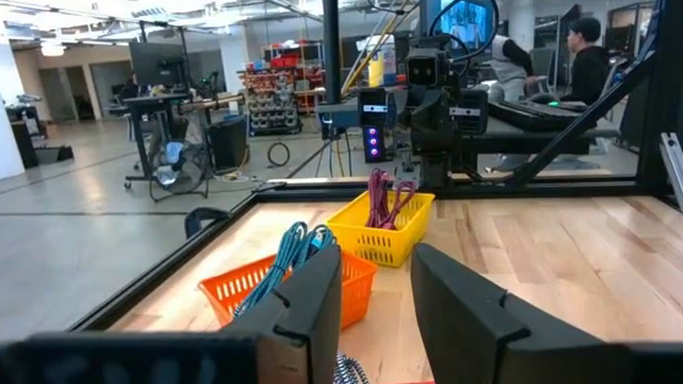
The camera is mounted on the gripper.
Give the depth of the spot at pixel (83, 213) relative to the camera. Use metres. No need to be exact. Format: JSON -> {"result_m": 3.68}
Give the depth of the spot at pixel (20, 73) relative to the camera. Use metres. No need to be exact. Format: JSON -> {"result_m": 5.22}
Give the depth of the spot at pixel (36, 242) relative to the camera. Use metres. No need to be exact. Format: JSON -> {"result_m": 3.08}
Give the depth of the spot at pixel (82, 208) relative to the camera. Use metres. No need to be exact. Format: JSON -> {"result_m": 3.83}
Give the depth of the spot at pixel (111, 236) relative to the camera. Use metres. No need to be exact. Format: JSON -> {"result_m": 3.09}
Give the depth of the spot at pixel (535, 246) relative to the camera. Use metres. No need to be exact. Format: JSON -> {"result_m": 0.56}
